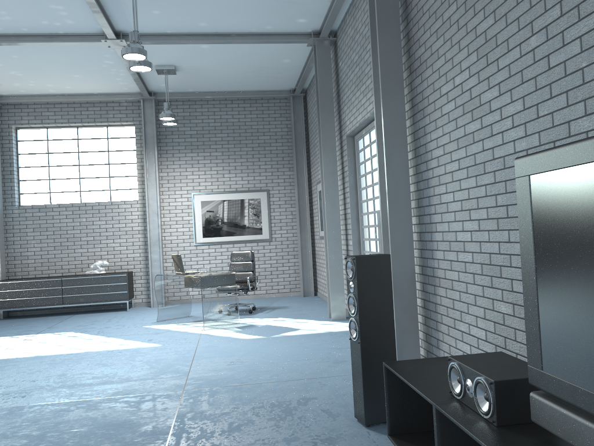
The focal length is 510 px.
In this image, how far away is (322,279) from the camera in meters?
9.35

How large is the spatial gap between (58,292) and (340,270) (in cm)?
521

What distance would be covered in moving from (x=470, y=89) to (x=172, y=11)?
428 centimetres

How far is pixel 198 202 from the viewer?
989 cm

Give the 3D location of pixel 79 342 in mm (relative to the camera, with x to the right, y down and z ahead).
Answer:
(-2733, 1500, 6472)

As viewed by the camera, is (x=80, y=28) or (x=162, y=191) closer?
(x=80, y=28)

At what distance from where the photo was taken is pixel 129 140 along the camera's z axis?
32.7ft

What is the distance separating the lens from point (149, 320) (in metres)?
7.92

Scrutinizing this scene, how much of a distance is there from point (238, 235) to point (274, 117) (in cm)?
243

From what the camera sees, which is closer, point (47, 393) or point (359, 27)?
point (47, 393)

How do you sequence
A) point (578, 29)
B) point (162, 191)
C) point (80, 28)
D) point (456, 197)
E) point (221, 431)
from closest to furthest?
point (578, 29), point (221, 431), point (456, 197), point (80, 28), point (162, 191)

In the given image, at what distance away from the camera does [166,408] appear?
3.71 m

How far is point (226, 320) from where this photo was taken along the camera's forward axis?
7.06 metres

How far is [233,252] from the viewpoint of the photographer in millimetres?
8538

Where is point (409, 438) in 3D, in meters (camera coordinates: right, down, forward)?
(0.58, 1.12, 2.66)

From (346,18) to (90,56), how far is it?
384 cm

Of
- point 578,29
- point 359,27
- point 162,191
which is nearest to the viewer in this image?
point 578,29

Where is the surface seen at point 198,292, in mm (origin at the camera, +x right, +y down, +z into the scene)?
(-1884, 1329, 9859)

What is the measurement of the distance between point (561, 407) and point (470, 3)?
2678mm

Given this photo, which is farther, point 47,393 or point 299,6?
point 299,6

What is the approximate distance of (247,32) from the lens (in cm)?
706

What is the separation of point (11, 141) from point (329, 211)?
6.37 m

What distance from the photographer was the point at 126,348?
19.5 ft
